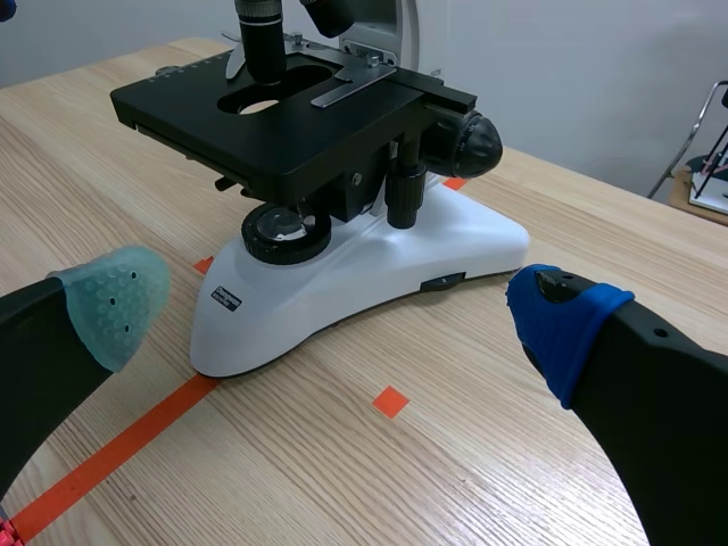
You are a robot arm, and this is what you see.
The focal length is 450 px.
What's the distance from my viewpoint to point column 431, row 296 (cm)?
39.9 centimeters
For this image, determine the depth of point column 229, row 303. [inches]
12.2 inches
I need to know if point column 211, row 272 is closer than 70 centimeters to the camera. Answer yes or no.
Yes
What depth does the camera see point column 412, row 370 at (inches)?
13.5 inches
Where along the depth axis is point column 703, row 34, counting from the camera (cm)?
106.3 centimeters
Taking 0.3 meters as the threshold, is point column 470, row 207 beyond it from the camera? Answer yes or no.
Yes
